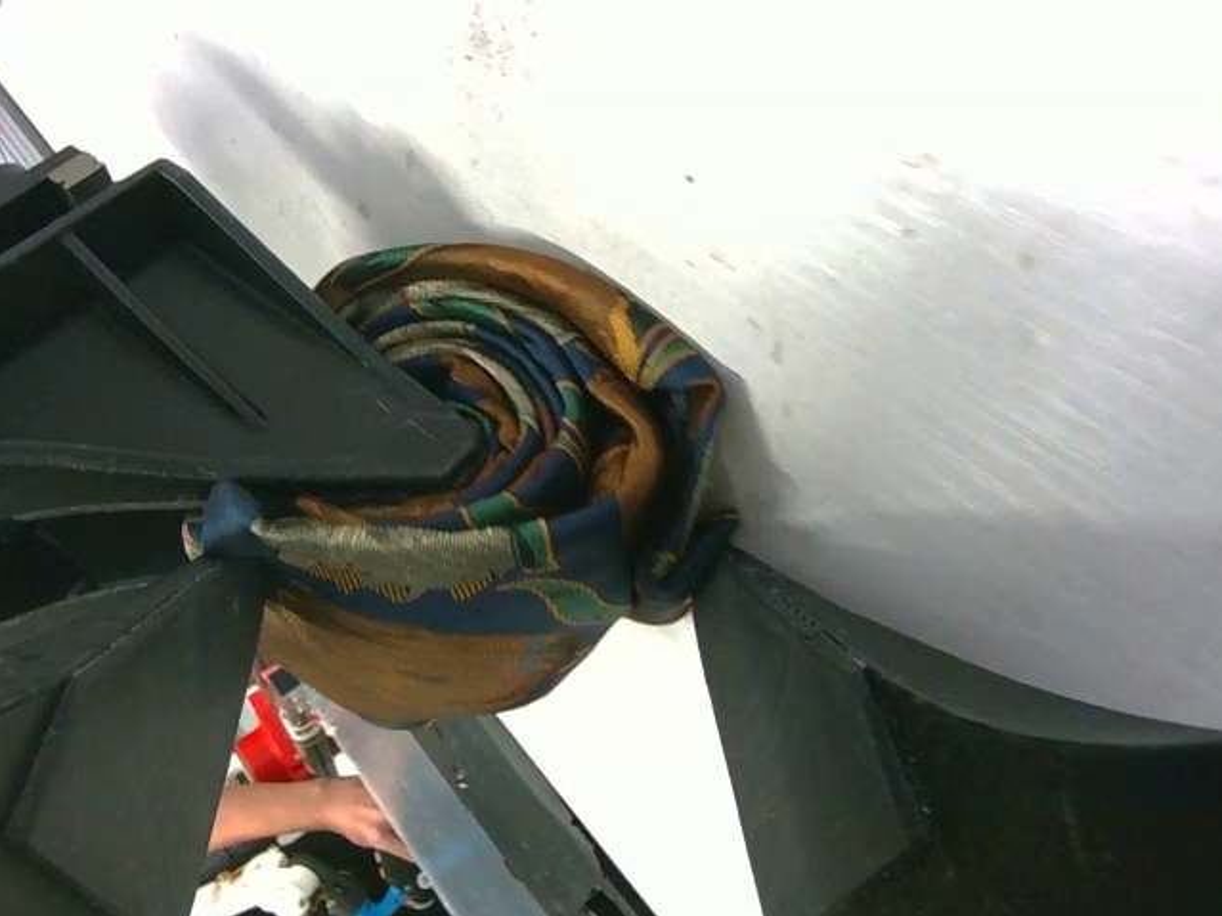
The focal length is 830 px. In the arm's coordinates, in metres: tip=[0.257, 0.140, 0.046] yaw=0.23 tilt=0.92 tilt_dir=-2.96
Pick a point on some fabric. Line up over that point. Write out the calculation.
Fabric: pixel (450, 593)
Spot straight below the gripper: (476, 559)
Error right in the picture ≈ 0.010 m (as if seen from straight overhead; perspective puts the point's pixel left of the landing spot)
Error up in the picture ≈ 0.011 m (as if seen from straight overhead; perspective puts the point's pixel below the landing spot)
Picture right, in the arm's axes = (cos(yaw), sin(yaw)) = (cos(0.23), sin(0.23)) = (0.974, 0.228)
Picture up, in the arm's axes = (-sin(yaw), cos(yaw)) = (-0.228, 0.974)
Move = error right * picture right + error up * picture up = 0.010 * (0.974, 0.228) + 0.011 * (-0.228, 0.974) = (0.007, 0.013) m
New position = tip + move = (0.257, 0.140) + (0.007, 0.013) = (0.264, 0.153) m
Length of the move = sqrt(0.007^2 + 0.013^2) = 0.015 m
Lined up to begin with (within 0.02 m)? 0.015 < 0.02, so yes
